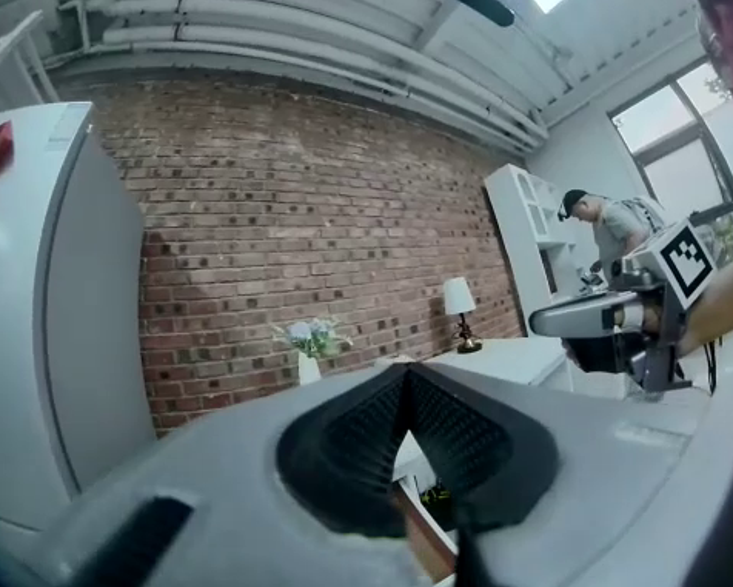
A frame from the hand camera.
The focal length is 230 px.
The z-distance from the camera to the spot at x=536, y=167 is 2.12 m.
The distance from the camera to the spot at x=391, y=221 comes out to 1.26 m.
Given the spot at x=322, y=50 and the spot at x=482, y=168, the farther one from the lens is the spot at x=482, y=168.
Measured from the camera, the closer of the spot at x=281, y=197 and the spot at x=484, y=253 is the spot at x=281, y=197.
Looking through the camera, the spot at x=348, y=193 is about 1.17 m away.
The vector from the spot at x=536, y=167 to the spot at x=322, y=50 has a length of 2.68 m.
